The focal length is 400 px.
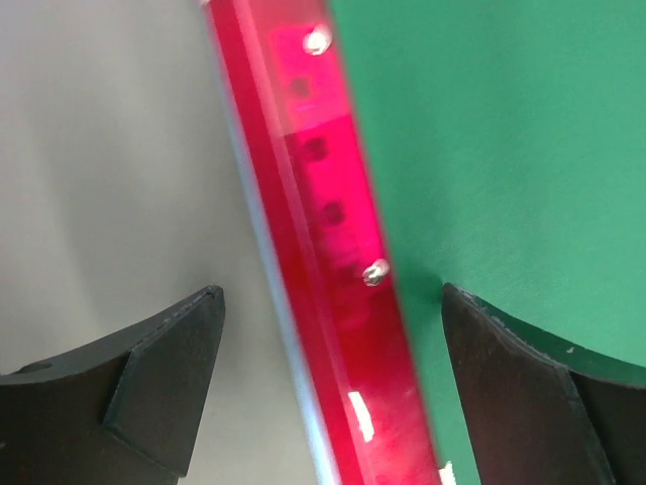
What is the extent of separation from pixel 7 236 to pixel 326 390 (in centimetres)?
12.4

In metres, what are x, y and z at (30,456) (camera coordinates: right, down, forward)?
(-0.045, 0.032, 0.060)

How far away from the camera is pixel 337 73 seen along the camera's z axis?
0.14m

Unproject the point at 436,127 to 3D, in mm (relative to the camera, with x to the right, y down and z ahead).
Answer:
(40, -43, 146)

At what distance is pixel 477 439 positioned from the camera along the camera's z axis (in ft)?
0.37

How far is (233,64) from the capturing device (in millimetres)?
137

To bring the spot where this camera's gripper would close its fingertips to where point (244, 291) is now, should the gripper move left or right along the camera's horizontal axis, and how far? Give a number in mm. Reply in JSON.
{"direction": "left", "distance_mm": 32}

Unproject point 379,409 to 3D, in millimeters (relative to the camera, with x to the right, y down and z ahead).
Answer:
(20, 64, 151)

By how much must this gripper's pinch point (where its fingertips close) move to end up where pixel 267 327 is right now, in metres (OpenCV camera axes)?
(-0.024, 0.013, 0.003)

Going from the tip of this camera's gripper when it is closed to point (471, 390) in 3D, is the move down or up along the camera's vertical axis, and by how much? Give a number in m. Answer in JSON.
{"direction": "down", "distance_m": 0.024}

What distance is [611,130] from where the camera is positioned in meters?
0.16

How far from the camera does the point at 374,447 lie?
153 mm

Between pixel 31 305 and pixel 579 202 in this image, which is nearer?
pixel 31 305

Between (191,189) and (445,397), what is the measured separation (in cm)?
12.7

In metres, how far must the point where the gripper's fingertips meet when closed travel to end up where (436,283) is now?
0.04

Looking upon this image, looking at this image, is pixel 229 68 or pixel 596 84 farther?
pixel 596 84

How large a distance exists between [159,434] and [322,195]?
8.4 cm

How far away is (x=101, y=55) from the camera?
133 mm

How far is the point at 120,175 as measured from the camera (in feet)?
0.45

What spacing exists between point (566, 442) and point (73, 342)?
0.15m

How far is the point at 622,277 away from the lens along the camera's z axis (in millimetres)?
166

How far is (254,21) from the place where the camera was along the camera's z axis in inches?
5.18

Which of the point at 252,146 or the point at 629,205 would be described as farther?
the point at 629,205

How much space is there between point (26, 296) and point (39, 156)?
0.158 feet
